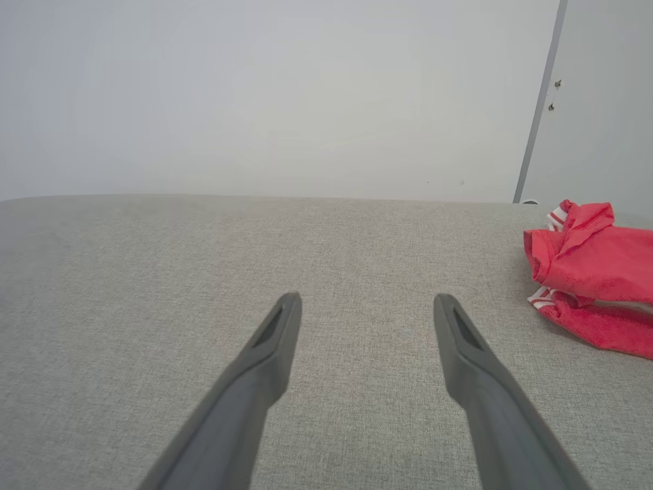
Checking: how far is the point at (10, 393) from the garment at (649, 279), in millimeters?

around 444 mm

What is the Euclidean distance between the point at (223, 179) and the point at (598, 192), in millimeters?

around 750 mm

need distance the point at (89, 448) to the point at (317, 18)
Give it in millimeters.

around 565 mm

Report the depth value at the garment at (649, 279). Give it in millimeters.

around 206 mm

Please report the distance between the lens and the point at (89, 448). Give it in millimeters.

around 205 mm

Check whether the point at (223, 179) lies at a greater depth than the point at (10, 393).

yes

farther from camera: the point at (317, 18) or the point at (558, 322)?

the point at (317, 18)

